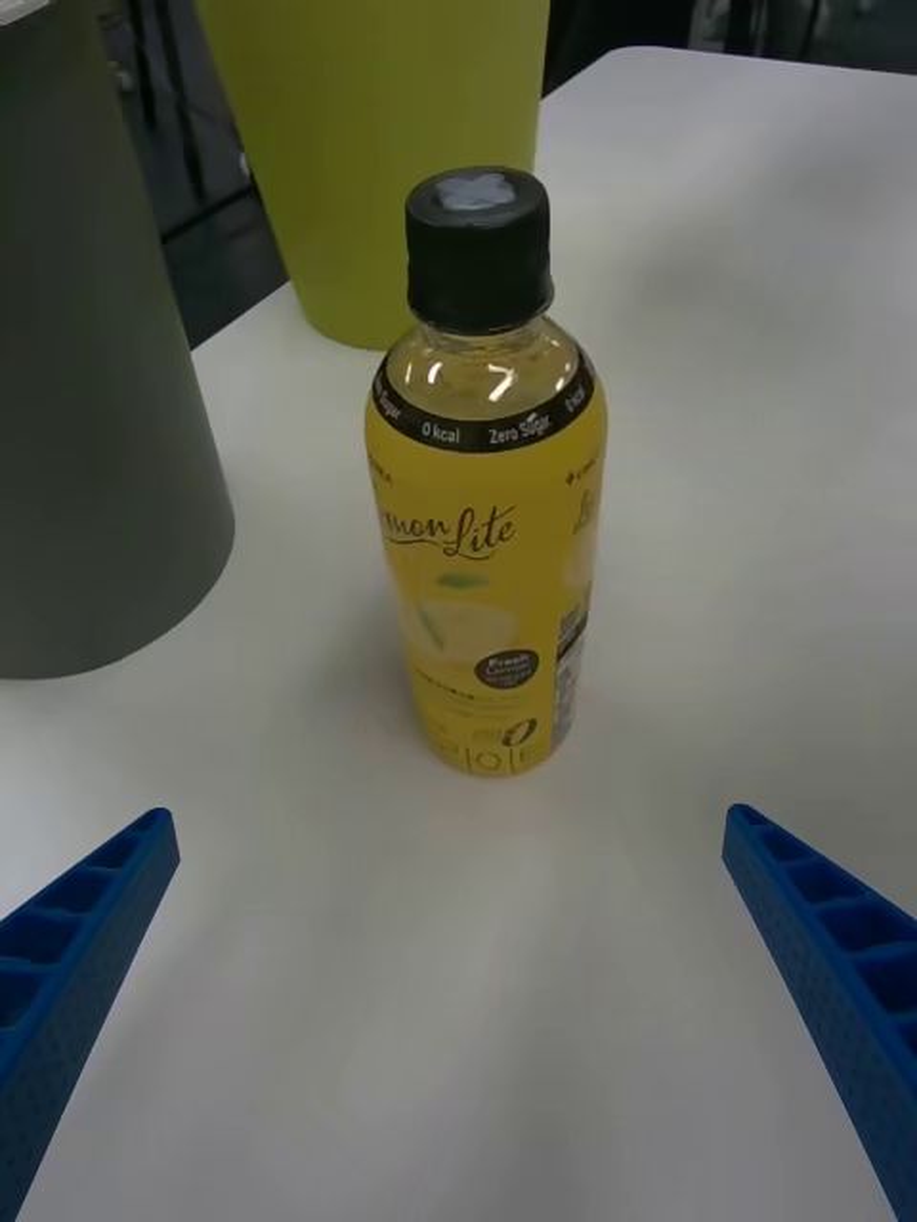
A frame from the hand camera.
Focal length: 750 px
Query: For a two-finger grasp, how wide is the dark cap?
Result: That'd be about 0.028 m.
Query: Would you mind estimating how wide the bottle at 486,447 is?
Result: Probably around 0.058 m.
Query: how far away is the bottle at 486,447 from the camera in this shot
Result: The bottle at 486,447 sits about 0.170 m away.
